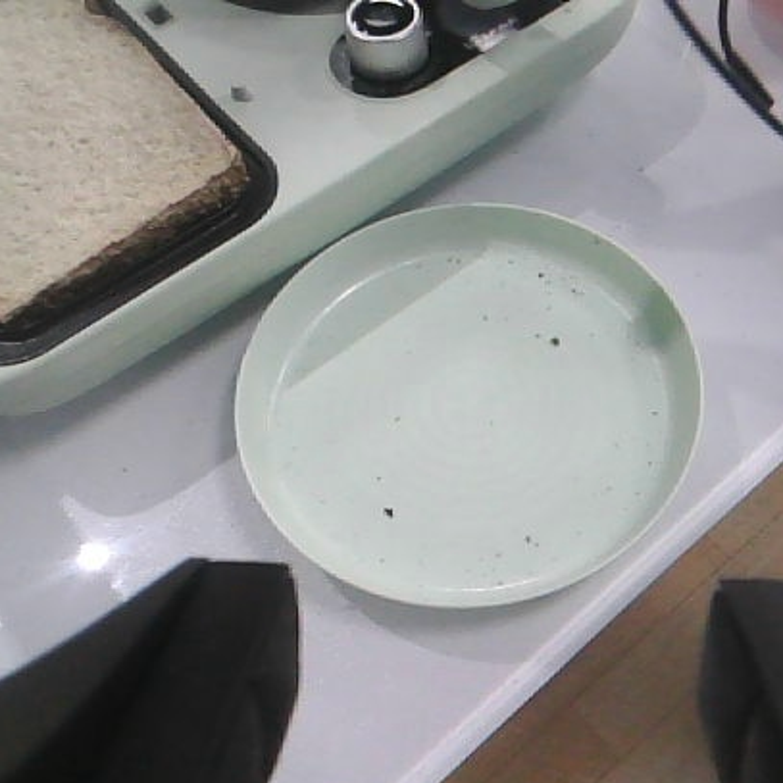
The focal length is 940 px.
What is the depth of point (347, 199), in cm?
39.1
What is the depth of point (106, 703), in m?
0.083
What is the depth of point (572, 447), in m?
0.377
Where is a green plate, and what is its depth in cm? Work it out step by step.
Pixel: (466, 404)
Edge pixels: (237, 406), (701, 406)
Size in the image = 701 - 237 = 464 px
Physical size ≈ 18.3 cm
Depth = focal length · physical size / size in the image = 940 · 18.3 / 464 = 37.1 cm
